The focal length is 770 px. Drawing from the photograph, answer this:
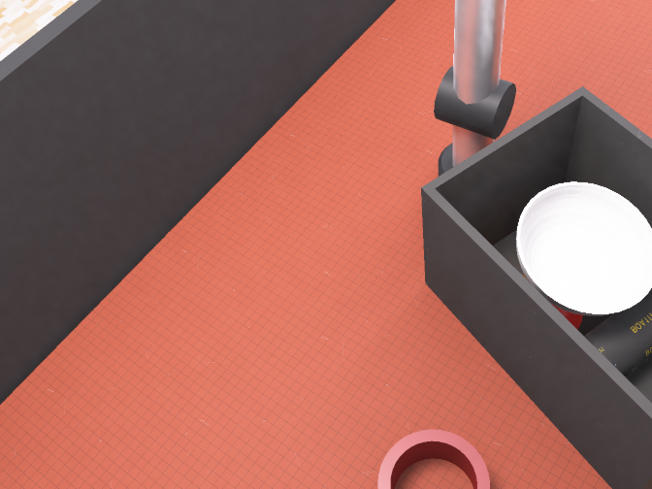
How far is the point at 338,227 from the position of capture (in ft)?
2.941

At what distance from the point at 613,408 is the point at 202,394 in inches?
16.12

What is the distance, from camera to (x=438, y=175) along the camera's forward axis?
90.2cm

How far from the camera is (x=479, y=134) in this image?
31.88 inches

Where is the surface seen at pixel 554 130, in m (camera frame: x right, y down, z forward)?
(0.227, -0.113, 0.752)

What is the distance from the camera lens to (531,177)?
792 millimetres

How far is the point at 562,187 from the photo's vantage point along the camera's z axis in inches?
28.87

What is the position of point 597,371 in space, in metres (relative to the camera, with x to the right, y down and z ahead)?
(0.211, 0.099, 0.588)

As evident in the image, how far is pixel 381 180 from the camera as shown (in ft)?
3.041

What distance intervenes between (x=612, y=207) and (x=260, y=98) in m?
0.451

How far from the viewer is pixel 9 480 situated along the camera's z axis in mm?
775

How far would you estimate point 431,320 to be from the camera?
2.664ft

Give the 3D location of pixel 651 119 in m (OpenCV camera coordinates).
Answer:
(0.400, -0.153, 0.926)

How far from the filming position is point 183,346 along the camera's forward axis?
0.834 m
